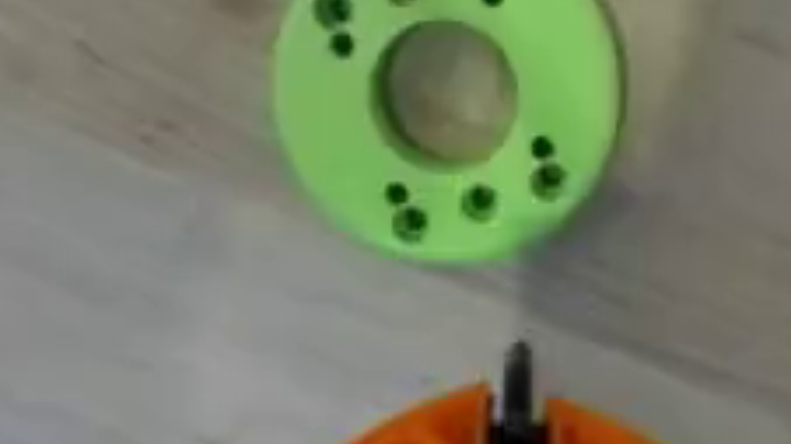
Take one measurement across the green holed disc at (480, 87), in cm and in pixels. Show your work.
True size ≈ 8.9 cm
Opposite edges: (274, 87), (621, 87)
Size in pixels = 621 - 274 = 347 px
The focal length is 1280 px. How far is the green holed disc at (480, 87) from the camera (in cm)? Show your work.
Distance = focal length * true size / size in pixels = 1280 * 8.9 / 347 = 32.8 cm
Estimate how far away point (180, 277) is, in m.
0.37
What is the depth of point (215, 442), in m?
0.39
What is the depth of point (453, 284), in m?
0.37
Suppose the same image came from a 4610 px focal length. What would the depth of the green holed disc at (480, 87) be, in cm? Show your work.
Distance = focal length * true size / size in pixels = 4610 * 8.9 / 347 = 118.2 cm
